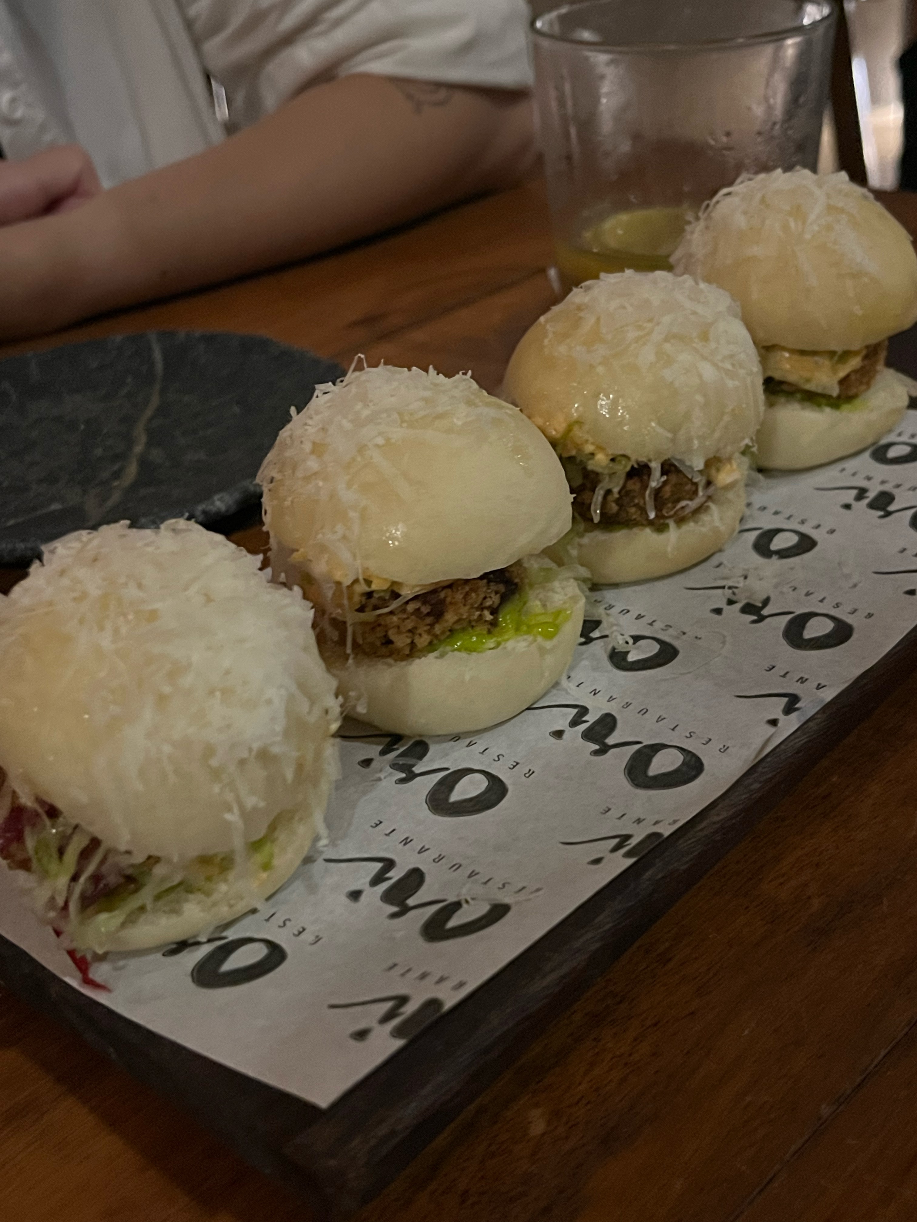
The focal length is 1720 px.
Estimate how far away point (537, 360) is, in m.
0.373
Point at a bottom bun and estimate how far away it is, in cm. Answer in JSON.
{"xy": [223, 898], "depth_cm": 30.0}
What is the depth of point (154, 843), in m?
0.290
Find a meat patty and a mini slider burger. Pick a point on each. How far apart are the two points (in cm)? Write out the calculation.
Meat patty: pixel (431, 614), depth ≈ 33.9 cm
Mini slider burger: pixel (423, 549), depth ≈ 32.5 cm
Offset in the image plane ≈ 1.2 cm
Depth offset = 33.9 − 32.5 = 1.4 cm
Total distance = √(offset in the image plane² + depth offset²) = √(1.2² + 1.4²) = 1.8 cm
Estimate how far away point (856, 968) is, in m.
0.291
